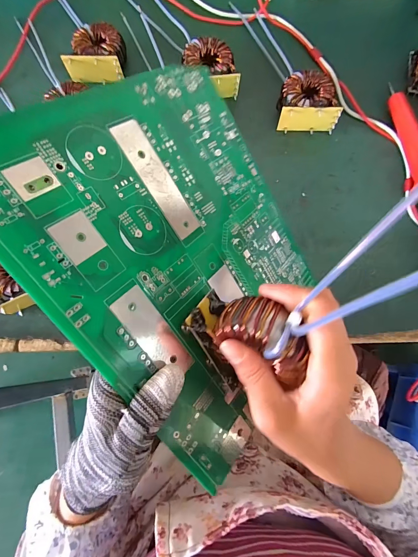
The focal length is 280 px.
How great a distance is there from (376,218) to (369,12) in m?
0.375

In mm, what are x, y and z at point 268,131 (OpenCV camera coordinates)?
(83, -204, 394)

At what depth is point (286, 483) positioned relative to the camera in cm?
36.2

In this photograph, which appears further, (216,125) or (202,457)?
(216,125)

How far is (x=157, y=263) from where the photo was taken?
0.204 metres

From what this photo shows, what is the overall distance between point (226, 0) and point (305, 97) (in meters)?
0.246

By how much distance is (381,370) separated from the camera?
45.3 cm

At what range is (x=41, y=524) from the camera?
0.218 meters

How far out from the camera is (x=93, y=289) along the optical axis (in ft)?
0.572

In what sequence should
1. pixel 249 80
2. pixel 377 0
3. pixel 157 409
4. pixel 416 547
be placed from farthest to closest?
pixel 377 0, pixel 249 80, pixel 416 547, pixel 157 409

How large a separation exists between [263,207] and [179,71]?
5.32 inches

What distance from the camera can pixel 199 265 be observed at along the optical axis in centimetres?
22.7

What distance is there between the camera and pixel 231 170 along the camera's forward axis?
0.257m

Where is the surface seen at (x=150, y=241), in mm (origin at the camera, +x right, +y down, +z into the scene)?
(-42, -26, 203)

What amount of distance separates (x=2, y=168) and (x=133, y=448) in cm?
17.7

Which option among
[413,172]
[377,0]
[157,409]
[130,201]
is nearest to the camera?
[157,409]

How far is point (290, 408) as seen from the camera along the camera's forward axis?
0.585 feet

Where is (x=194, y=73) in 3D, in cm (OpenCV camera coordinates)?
(-1.2, -17.4, 24.0)

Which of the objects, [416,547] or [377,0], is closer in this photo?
[416,547]

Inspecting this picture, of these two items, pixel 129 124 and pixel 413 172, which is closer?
pixel 129 124

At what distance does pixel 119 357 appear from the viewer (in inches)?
7.08

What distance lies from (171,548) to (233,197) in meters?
0.274

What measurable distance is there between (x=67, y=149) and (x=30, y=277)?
0.269 feet
